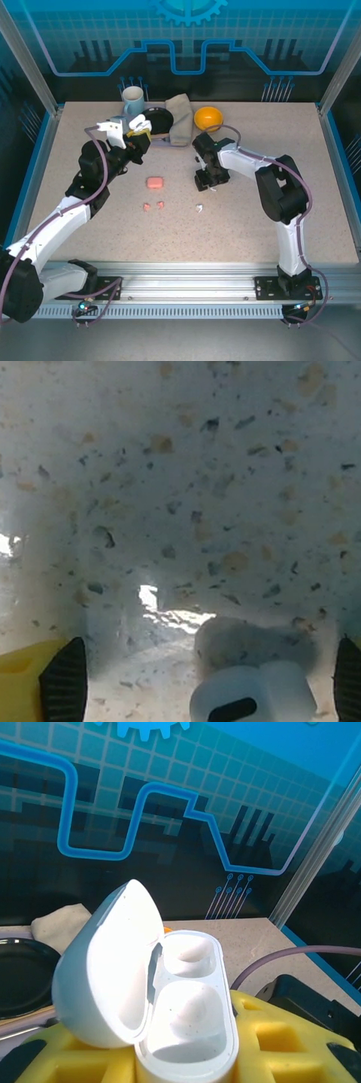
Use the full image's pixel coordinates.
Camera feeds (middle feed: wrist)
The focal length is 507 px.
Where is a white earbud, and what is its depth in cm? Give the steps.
Location: (245, 707)
Edge pixels: (191, 721), (307, 721)
Size in pixels = 307 - 191 = 116 px
Actual size ≈ 2.1 cm
Depth = focal length * actual size / size in pixels = 507 * 2.1 / 116 = 9.2 cm
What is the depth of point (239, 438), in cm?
8.3
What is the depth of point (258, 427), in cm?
8.2
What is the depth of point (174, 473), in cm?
8.5
